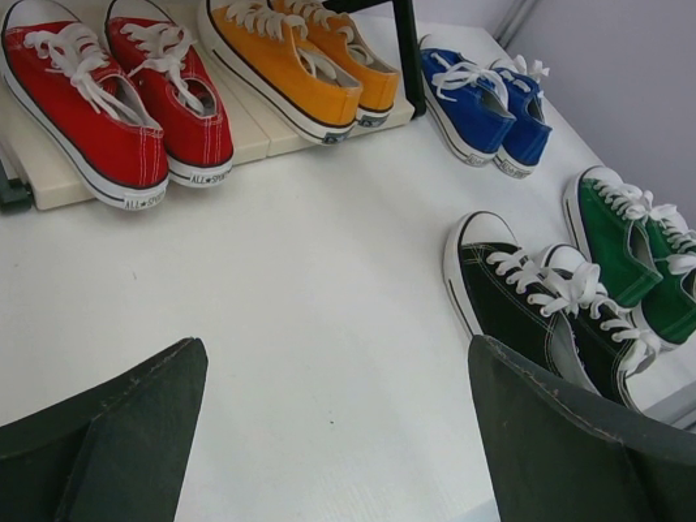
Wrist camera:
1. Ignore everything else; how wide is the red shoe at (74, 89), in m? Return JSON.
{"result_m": 0.078}
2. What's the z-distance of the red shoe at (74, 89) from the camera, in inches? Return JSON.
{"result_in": 16.2}
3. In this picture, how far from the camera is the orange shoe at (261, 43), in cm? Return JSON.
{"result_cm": 54.1}
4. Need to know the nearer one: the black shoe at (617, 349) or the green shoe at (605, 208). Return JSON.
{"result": "black shoe"}
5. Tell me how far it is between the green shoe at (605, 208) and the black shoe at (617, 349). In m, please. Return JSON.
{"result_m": 0.249}
